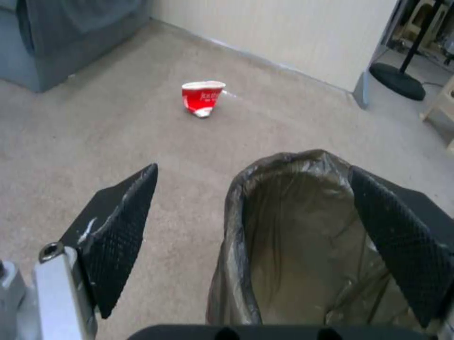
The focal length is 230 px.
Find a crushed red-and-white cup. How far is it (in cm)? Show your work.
Location: (199, 95)
Endpoints: (182, 99), (217, 99)
Apparent size = 217 - 182 = 35 px
Real size ≈ 12.2 cm
Depth = focal length * real size / apparent size = 230 * 12.2 / 35 = 80.2 cm
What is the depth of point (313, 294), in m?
0.367
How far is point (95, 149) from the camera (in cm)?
58.1
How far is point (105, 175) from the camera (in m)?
0.541
